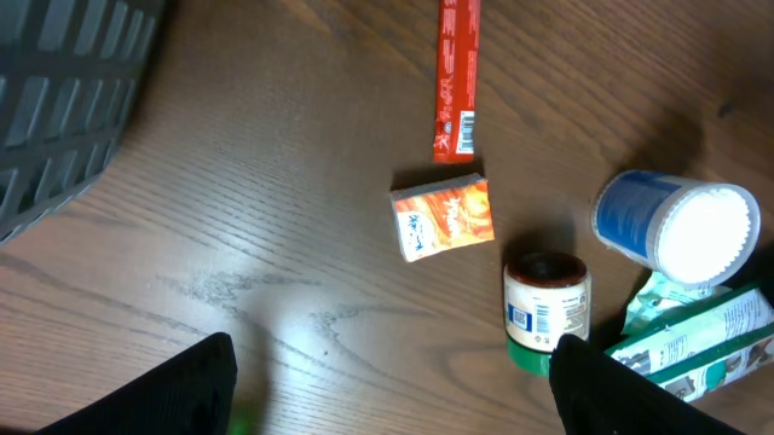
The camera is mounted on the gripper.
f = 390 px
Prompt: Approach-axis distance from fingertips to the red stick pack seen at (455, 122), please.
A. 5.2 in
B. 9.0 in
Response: B

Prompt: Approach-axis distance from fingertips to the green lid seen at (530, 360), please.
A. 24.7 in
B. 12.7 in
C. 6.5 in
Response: C

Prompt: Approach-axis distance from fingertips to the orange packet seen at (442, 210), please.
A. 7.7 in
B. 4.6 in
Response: A

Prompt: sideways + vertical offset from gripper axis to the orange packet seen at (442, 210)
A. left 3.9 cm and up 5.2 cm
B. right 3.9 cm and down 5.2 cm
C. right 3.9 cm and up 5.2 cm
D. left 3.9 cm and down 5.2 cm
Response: B

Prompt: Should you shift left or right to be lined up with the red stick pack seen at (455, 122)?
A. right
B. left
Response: A

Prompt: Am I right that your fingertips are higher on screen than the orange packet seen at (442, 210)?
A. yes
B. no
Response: B

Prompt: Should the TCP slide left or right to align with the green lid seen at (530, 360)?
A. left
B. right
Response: B

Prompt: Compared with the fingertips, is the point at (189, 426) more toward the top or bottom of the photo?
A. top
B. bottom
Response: B

